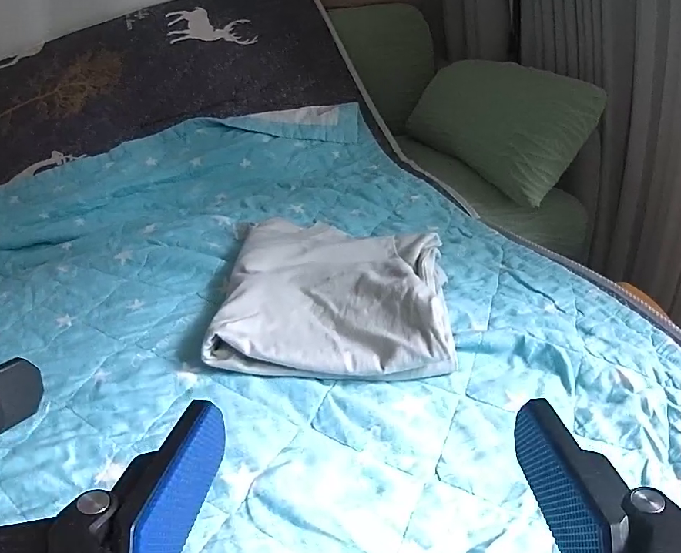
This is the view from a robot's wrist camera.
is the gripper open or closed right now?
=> It's open.
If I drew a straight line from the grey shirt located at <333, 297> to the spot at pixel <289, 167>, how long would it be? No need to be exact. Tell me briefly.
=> 24 inches
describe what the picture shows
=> A folded light grey cloth lies on a blue star-patterned quilt on a bed, with green pillows behind it and two blue-padded gripper fingers in front.
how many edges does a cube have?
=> A cube has 12 edges.
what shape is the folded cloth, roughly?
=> It's roughly rectangular.
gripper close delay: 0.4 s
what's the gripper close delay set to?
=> The gripper close delay is 0.4 s.
